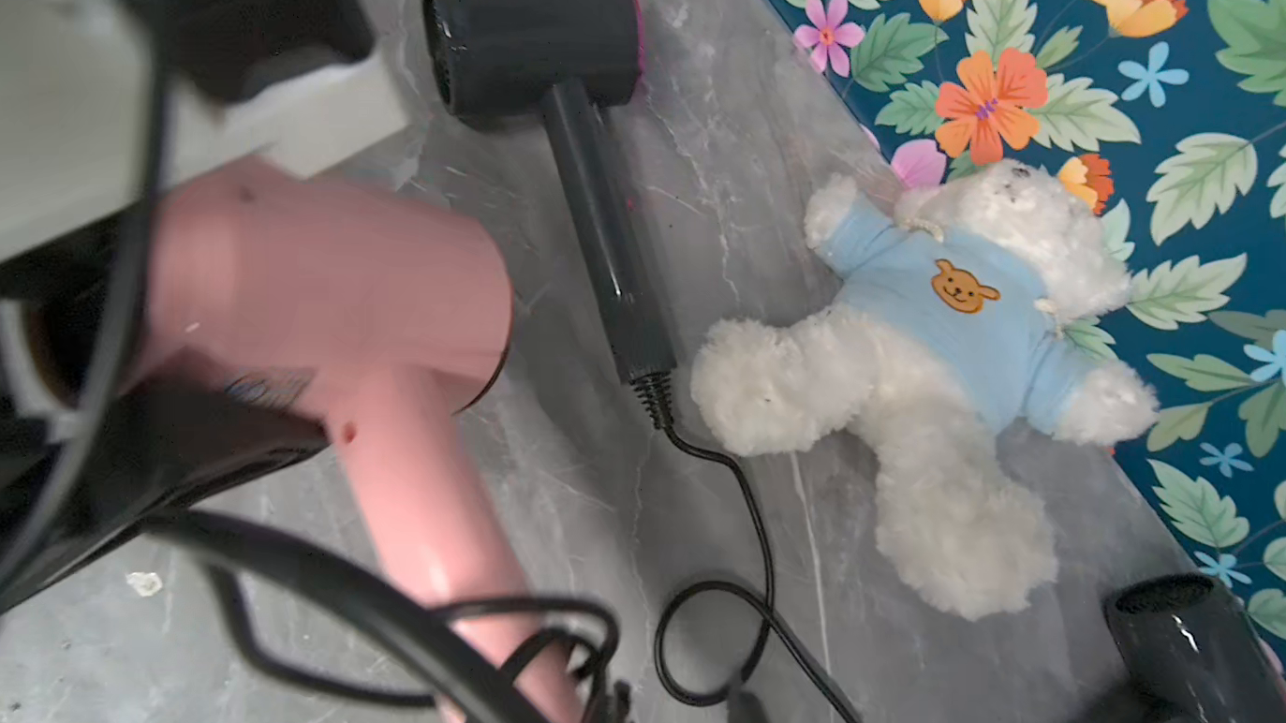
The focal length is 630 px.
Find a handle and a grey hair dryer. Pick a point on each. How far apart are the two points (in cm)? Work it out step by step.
Handle: pixel (569, 111), depth ≈ 36.3 cm
Grey hair dryer: pixel (1200, 720), depth ≈ 38.6 cm
Difference in the image plane ≈ 51.2 cm
Depth difference = 38.6 − 36.3 = 2.3 cm
Straight-line distance = √(difference in the image plane² + depth difference²) = √(51.2² + 2.3²) = 51.3 cm
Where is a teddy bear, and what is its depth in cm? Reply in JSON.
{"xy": [938, 353], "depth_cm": 34.8}
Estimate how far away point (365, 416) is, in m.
0.18
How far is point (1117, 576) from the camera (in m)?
0.46
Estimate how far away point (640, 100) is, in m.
0.44
